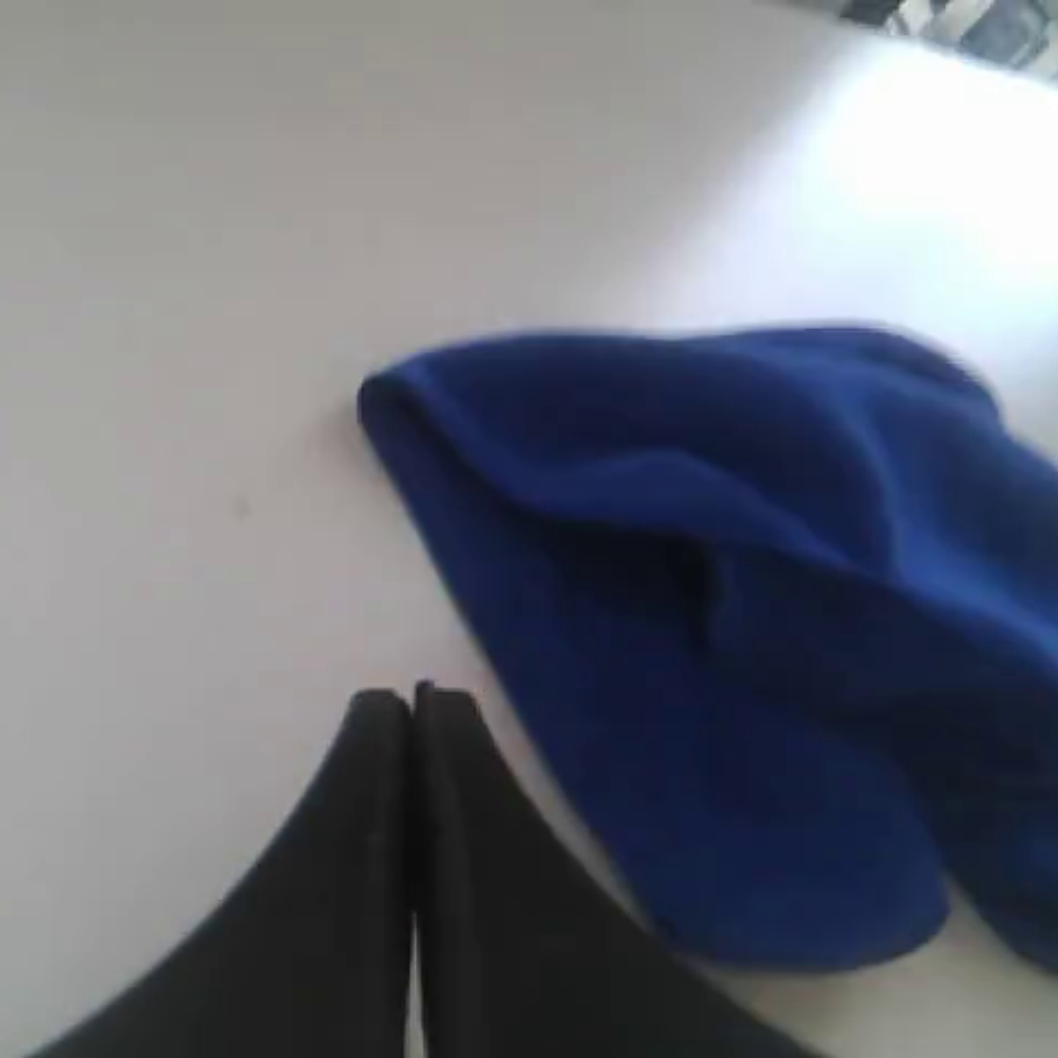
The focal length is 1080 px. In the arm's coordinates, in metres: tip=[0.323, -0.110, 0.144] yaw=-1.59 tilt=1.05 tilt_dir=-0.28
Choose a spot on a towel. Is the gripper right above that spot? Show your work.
Towel: pixel (752, 640)
Where the gripper would land: (142, 989)
Gap right in the picture ~ 0.129 m
Gap up in the picture ~ 0.083 m
Picture right, in the arm's axes = (cos(yaw), sin(yaw)) = (cos(-1.59), sin(-1.59)) = (-0.019, -1.000)
Picture up, in the arm's axes = (-sin(yaw), cos(yaw)) = (1.000, -0.019)
Move = gap right * picture right + gap up * picture up = 0.129 * (-0.019, -1.000) + 0.083 * (1.000, -0.019) = (0.081, -0.131) m
Goal = tip + move = (0.323, -0.110) + (0.081, -0.131) = (0.404, -0.241) m
Distance to move = sqrt(0.081**2 + (-0.131)**2) = 0.154 m
Lined up (within 0.02 m)? 0.154 >= 0.02, so no
